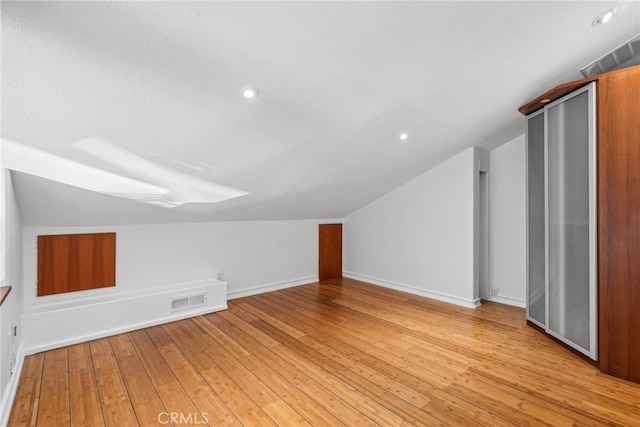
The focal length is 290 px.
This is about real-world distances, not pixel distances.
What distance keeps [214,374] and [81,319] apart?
67.5 inches

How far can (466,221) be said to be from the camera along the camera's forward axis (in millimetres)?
4137

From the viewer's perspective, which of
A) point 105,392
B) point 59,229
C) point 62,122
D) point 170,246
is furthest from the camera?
point 170,246

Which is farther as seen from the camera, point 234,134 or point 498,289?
point 498,289

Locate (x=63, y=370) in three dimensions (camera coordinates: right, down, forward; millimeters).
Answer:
(-2210, 1353, 2490)

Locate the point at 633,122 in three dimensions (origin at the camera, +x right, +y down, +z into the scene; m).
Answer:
(2.51, -0.73, 2.31)

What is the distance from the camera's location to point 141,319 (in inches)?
134

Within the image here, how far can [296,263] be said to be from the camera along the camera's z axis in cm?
537

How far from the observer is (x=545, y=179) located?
121 inches

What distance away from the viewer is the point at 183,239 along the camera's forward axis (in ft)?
13.2

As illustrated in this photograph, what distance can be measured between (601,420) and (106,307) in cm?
437

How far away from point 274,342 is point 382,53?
111 inches

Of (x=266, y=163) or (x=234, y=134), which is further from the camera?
(x=266, y=163)

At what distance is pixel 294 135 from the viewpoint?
2.66m

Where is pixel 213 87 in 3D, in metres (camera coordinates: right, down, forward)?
(-0.71, -0.84, 1.92)

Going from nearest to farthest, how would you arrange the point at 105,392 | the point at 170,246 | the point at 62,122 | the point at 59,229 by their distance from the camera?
1. the point at 62,122
2. the point at 105,392
3. the point at 59,229
4. the point at 170,246

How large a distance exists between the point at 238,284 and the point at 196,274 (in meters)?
0.70

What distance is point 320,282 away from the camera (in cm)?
562

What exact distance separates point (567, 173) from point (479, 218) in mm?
1580

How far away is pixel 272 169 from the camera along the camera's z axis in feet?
10.3

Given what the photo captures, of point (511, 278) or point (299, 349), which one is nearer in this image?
point (299, 349)

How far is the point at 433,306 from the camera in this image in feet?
13.8

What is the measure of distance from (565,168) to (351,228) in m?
3.65
